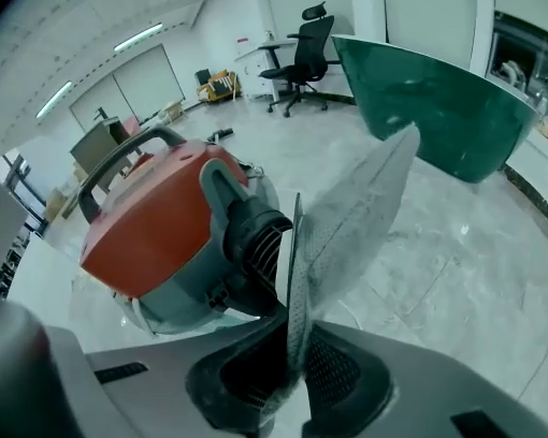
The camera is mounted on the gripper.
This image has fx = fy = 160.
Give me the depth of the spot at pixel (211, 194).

Depth: 12 cm.

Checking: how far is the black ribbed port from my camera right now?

Approximately 11 cm.

